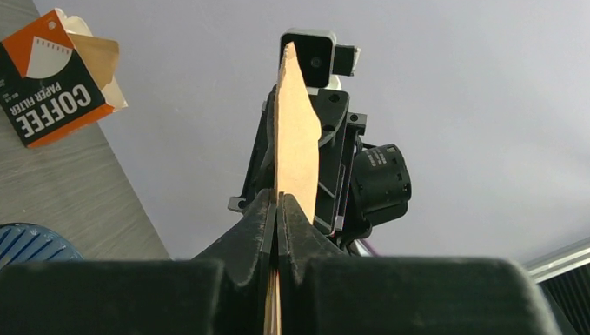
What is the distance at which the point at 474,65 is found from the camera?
0.714m

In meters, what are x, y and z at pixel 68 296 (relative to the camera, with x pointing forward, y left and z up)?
(0.032, 0.020, -0.011)

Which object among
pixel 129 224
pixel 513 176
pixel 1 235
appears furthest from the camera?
pixel 513 176

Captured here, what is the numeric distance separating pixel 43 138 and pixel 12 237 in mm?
349

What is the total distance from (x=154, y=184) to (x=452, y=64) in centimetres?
62.7

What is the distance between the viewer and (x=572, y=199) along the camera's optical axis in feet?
2.500

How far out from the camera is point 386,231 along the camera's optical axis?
0.772 m

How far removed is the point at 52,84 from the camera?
464mm

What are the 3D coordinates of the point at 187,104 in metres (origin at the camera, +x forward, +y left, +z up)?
(0.724, 0.211, 0.123)

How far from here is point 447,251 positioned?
782 mm

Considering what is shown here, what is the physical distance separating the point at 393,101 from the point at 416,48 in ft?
0.350

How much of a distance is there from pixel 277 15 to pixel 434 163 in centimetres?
41.6

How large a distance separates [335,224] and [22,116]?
45.7 cm

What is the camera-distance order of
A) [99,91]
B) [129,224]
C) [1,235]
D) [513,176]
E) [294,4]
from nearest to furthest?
[1,235], [99,91], [129,224], [294,4], [513,176]

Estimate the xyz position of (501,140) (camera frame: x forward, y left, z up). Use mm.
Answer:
(740, -401, 53)

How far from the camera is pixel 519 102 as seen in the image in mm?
726

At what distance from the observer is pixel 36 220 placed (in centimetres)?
45.0

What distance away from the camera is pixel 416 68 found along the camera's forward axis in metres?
0.715

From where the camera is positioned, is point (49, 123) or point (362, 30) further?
point (362, 30)

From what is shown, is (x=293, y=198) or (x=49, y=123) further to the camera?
(x=49, y=123)

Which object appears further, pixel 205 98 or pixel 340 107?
pixel 205 98

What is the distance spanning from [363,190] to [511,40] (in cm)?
56.9

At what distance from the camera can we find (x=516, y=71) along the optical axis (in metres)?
0.716
